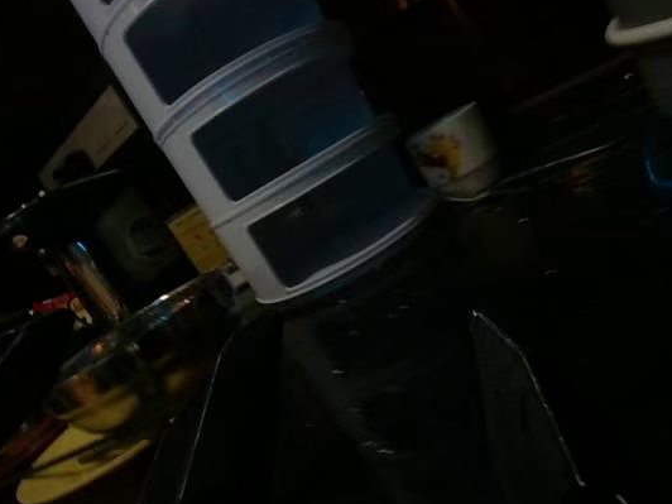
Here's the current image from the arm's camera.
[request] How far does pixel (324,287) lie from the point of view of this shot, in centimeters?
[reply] 48.7 centimeters.
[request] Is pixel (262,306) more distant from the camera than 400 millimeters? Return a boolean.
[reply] True
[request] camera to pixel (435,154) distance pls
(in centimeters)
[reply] 51.8 centimeters.
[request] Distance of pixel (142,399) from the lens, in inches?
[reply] 13.9 inches.
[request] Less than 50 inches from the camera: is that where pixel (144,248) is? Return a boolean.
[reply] True
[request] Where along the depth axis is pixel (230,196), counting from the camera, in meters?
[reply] 0.488 meters.
